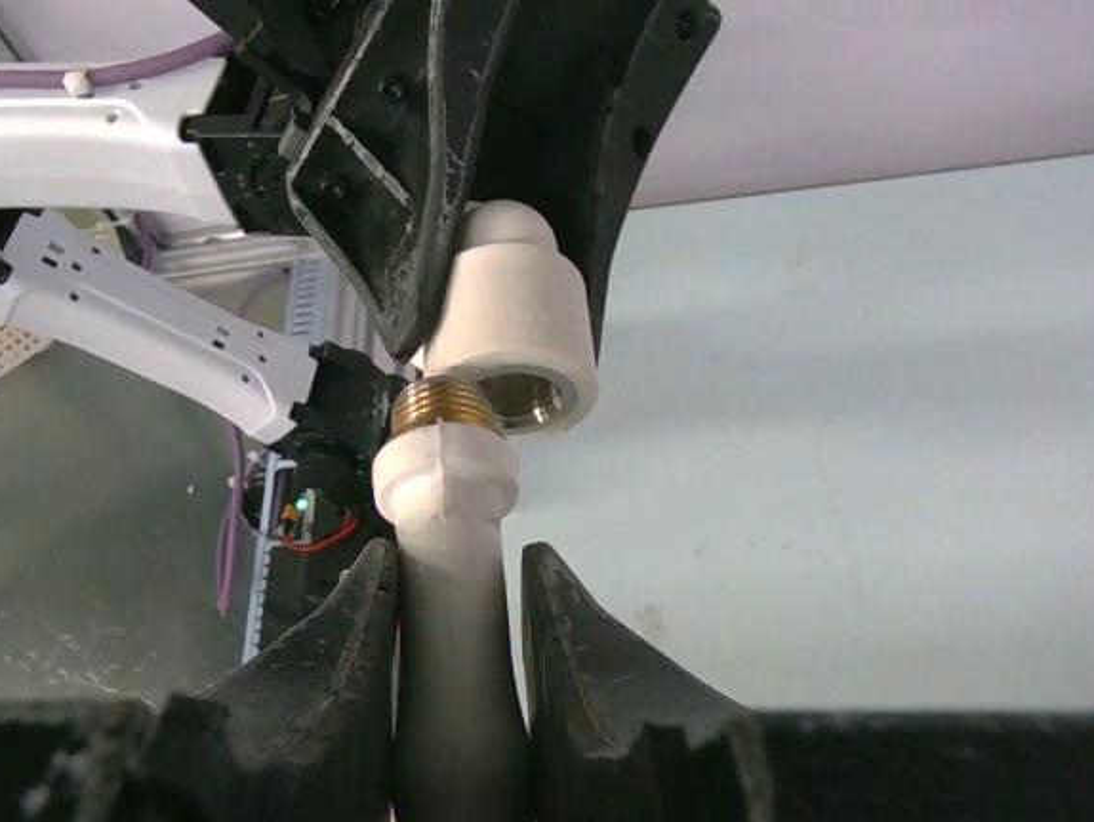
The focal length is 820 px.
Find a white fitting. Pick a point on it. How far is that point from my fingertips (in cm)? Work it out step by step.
Where the fingertips would meet: at (463, 557), depth ≈ 14.9 cm
White fitting: at (509, 342), depth ≈ 16.0 cm
Ahead = object depth − fingertip depth = 16.0 − 14.9 = 1.1 cm
Right of the fingertips ≈ 0.9 cm
Down from the fingertips ≈ -4.1 cm
Straight-line distance = √(ahead² + right² + down²) = √(1.1² + 0.9² + (-4.1)²) = 4.3 cm
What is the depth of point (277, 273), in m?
0.814
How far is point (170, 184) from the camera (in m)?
0.351
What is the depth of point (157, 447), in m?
0.740
